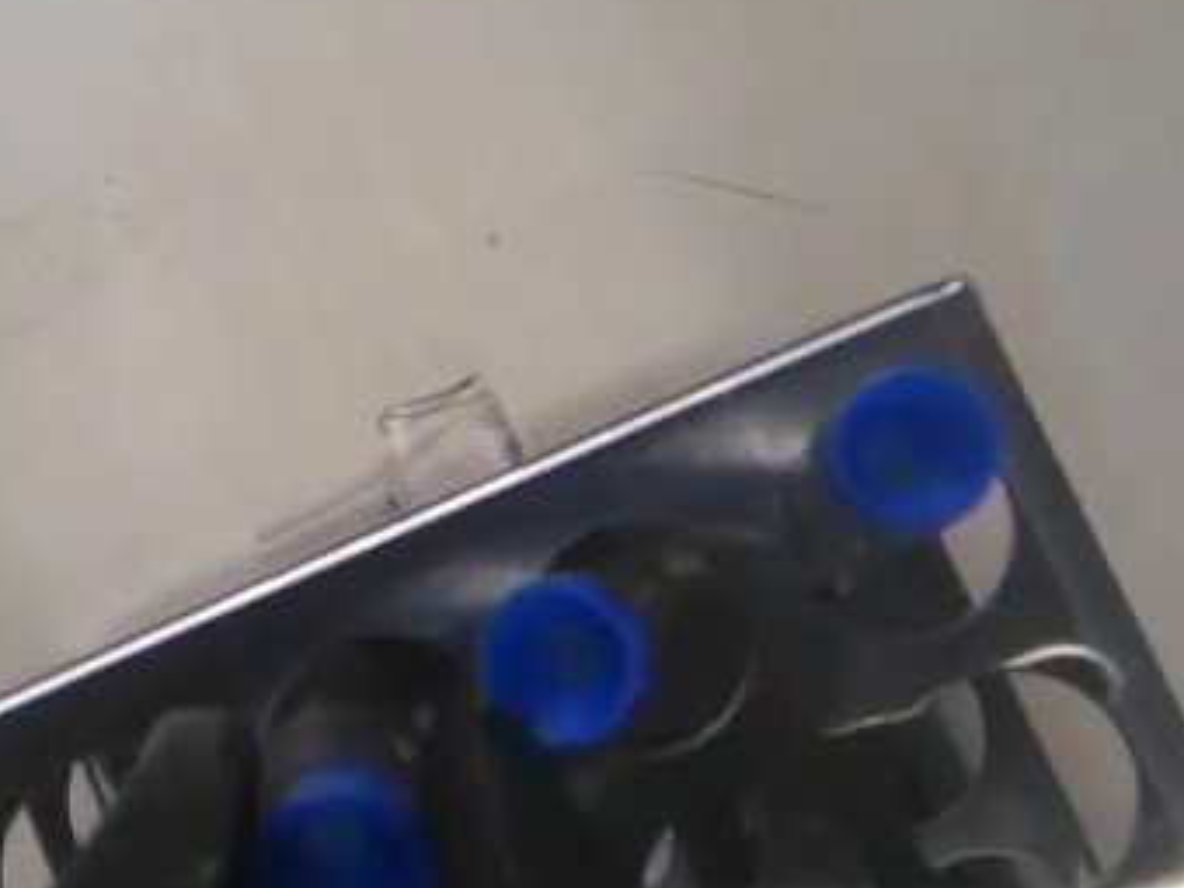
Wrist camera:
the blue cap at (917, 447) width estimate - 1.2 centimeters
